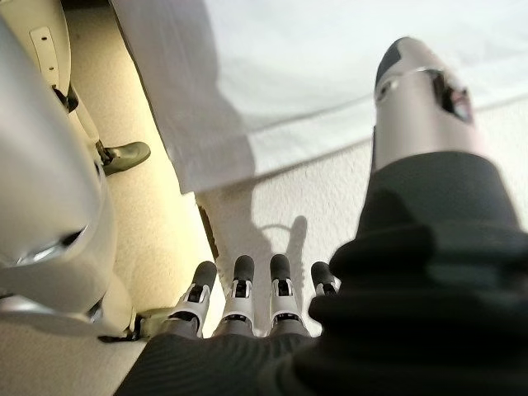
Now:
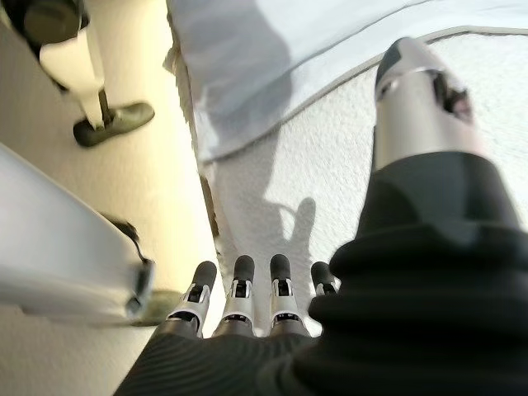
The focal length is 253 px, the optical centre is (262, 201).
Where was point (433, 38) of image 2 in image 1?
hidden
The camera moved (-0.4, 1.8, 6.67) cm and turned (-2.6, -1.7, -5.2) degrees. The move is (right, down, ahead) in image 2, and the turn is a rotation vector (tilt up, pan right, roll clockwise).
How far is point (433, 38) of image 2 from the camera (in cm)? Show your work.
In image 1: hidden, so can't triangulate
Depth by eye ≈ 23.0 cm
